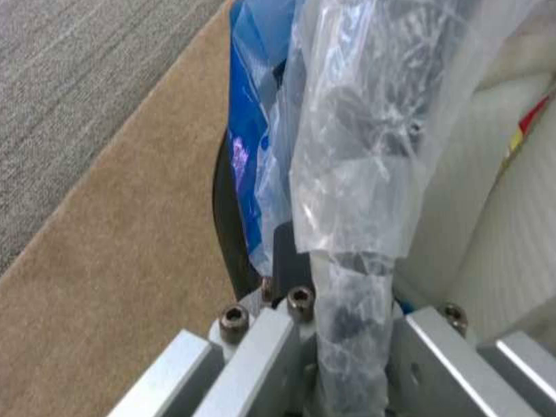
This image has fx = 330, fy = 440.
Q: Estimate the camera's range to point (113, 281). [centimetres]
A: 42.1cm.
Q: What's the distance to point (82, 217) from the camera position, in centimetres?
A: 44.8cm.
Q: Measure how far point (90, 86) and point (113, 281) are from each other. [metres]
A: 0.278m.
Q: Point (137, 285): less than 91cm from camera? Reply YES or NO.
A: YES.
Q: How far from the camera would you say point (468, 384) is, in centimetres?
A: 6.7cm.
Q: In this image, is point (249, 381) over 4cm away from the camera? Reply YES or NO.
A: YES.
